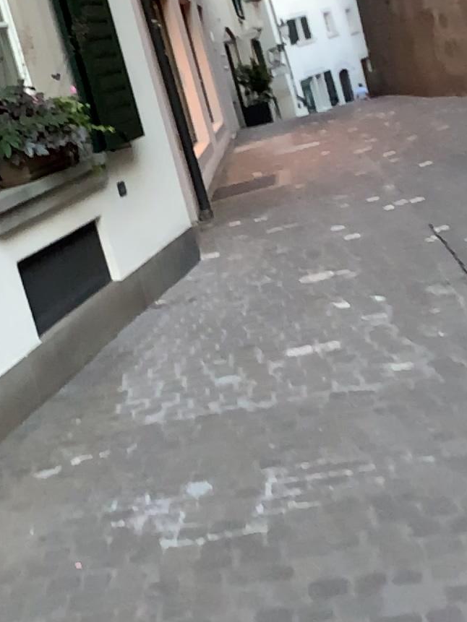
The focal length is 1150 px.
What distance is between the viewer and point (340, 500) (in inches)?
130

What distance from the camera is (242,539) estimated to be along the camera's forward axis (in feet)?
10.4

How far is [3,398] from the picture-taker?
4.53 m

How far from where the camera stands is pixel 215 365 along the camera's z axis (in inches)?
195

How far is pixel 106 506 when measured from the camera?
359cm

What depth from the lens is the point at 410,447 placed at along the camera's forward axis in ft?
11.8
